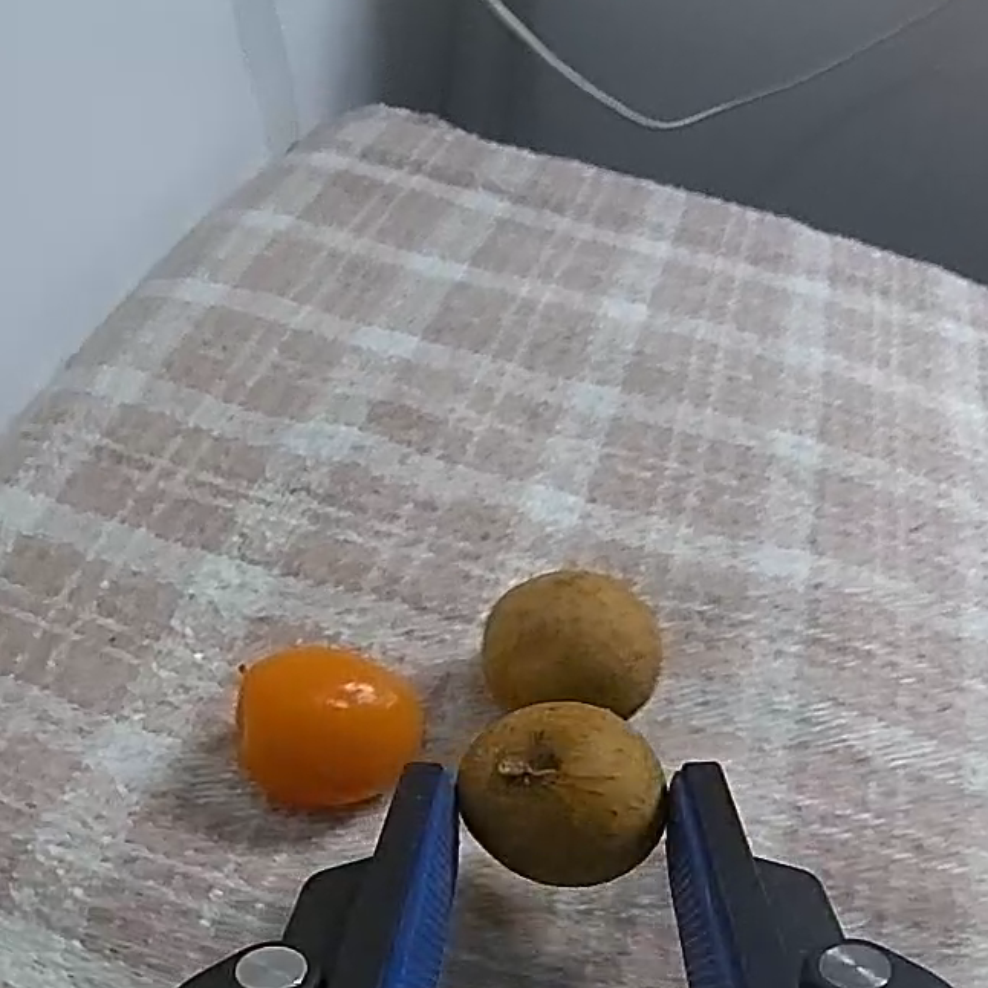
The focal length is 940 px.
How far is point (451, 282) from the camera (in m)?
0.238
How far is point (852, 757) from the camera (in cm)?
16.0
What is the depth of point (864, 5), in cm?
35.4
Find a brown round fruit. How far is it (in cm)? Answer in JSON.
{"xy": [560, 786], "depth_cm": 11.3}
